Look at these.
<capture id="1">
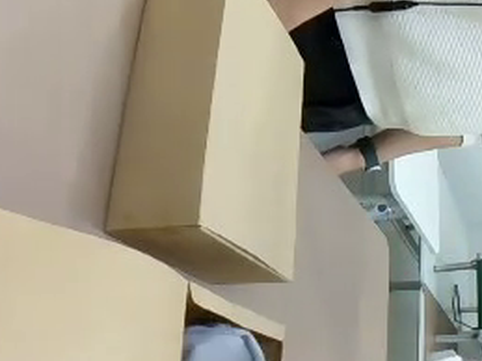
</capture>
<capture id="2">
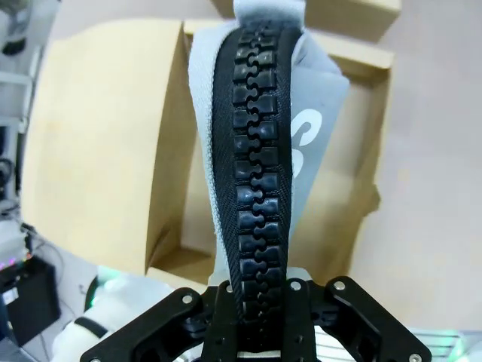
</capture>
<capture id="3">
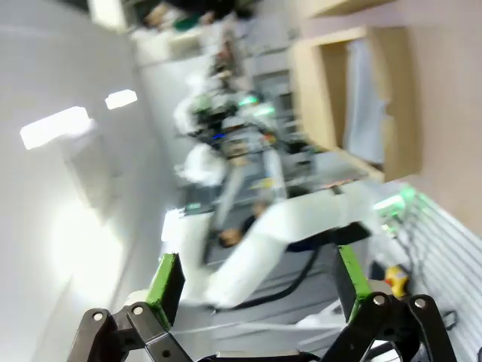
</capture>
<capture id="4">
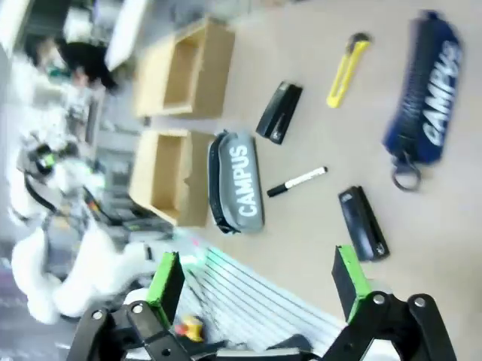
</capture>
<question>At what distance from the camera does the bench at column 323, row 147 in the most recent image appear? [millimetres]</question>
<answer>Close to 457 mm.</answer>
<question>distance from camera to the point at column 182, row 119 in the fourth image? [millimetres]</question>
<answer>Depth: 835 mm.</answer>
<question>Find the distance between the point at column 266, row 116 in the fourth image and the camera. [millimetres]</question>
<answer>About 499 mm.</answer>
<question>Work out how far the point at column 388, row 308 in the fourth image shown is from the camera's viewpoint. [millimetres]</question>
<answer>84 mm from the camera.</answer>
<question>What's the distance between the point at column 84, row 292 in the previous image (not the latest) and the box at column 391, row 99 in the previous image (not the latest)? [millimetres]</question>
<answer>It comes to 2442 mm.</answer>
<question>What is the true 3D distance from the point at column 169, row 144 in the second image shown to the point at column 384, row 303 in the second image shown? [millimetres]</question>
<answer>309 mm</answer>
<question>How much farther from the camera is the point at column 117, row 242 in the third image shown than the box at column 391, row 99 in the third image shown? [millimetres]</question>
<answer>Just about 2392 mm.</answer>
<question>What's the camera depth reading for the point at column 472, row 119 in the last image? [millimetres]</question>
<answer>Roughly 271 mm.</answer>
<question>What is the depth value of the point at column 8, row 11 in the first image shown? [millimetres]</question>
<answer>About 523 mm from the camera.</answer>
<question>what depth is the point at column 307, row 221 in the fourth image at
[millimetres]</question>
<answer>475 mm from the camera.</answer>
